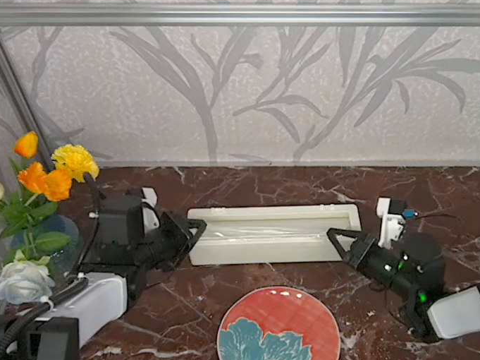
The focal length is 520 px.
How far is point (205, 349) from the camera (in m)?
0.941
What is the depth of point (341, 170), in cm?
122.9
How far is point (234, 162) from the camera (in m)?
1.262
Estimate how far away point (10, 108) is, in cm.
109.5
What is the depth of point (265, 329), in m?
0.953
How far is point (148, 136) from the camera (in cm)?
120.5
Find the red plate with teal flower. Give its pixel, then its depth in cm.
(276, 344), 93.4 cm
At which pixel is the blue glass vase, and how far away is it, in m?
(58, 223), 0.932 m
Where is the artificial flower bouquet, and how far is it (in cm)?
(37, 186), 73.8 cm
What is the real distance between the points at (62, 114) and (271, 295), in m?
0.620
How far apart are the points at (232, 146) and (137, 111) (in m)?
0.232
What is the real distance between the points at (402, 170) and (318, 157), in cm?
20.2
